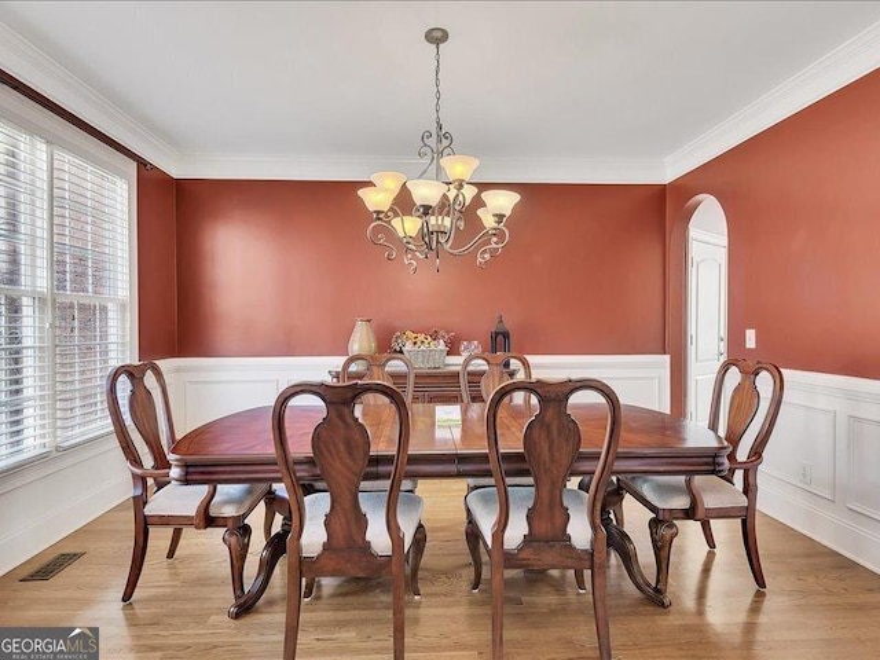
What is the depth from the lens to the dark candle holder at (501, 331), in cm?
409.4
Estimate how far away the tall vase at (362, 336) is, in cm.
397.3
